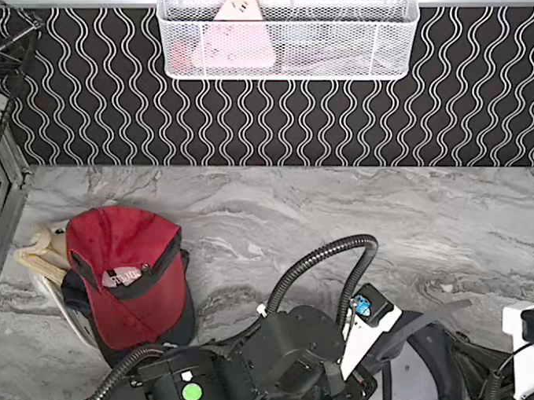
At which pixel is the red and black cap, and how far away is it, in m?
(129, 269), 0.953 m
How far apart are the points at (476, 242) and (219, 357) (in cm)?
75.0
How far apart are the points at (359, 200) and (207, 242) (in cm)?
31.9
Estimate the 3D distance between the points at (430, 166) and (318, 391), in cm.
83.5
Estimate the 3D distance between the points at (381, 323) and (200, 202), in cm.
67.7
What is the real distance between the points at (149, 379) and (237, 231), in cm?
66.3
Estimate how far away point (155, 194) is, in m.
1.191
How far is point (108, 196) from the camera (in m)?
1.187
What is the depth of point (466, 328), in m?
0.999
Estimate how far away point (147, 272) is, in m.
0.941
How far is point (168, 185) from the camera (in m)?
1.205
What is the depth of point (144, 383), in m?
0.473
